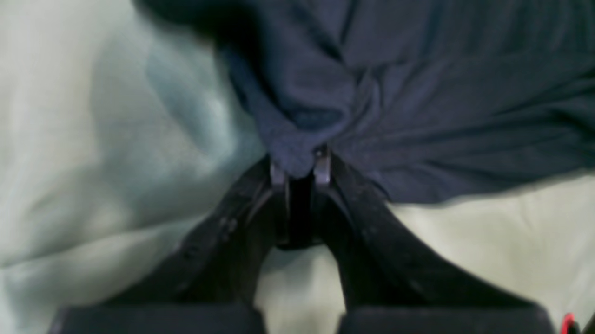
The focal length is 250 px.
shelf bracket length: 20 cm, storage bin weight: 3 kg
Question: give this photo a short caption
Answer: gripper pinching dark fabric, close up

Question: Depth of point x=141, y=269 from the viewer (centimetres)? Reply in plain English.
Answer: As far as I can tell, point x=141, y=269 is 10.8 cm from the camera.

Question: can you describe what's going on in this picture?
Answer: a close, blurry view shows dark navy fabric bunched up and pinched near the middle, with dark gripper fingers coming up from the bottom edge. a pale, wrinkled grey-green fabric lies on the left, and a light surface shows at the lower right.

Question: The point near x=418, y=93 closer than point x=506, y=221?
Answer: Yes.

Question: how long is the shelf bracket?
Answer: 20 cm

